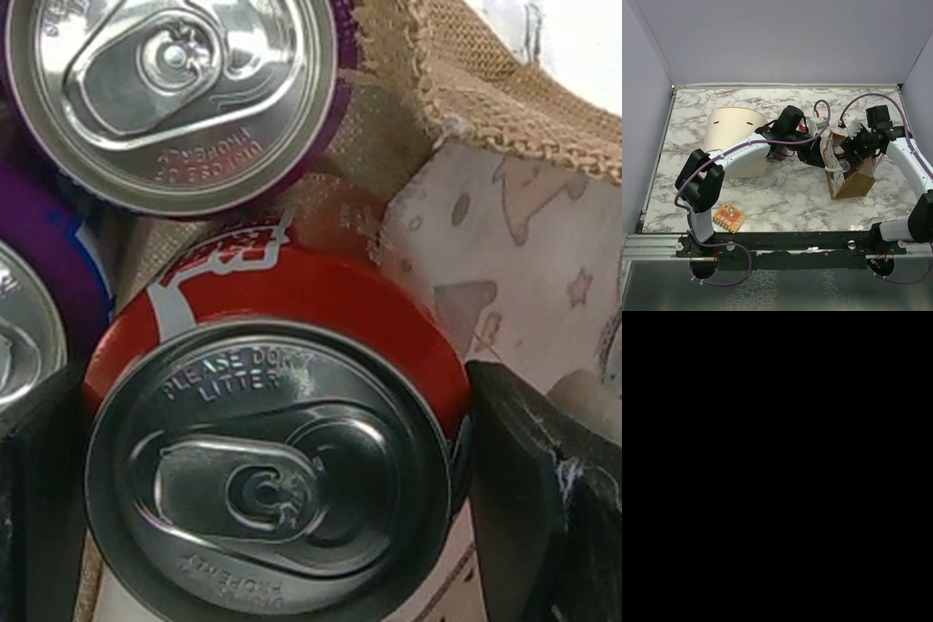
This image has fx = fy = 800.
Question: What distance is the red beverage can seen at x=267, y=486 from the camera at? Answer in a sentence.
Answer: The camera sees the red beverage can seen at x=267, y=486 at a depth of 11.5 centimetres.

Question: What's the spatial distance between the canvas bag seen at x=620, y=152 and the red beverage can seen at x=267, y=486? Reply in plain English.
Answer: Straight-line distance, the canvas bag seen at x=620, y=152 to the red beverage can seen at x=267, y=486: 6.8 centimetres.

Question: Can you tell how far the spot at pixel x=227, y=202 is from the camera? Answer in a sentence.
Answer: The estimated depth of the spot at pixel x=227, y=202 from the camera is 14.0 centimetres.

Question: Does the spot at pixel x=447, y=406 or the spot at pixel x=103, y=255 sit farther from the camera? Answer in a sentence.
Answer: Of the two, the spot at pixel x=447, y=406 and the spot at pixel x=103, y=255, the farther is the spot at pixel x=103, y=255.

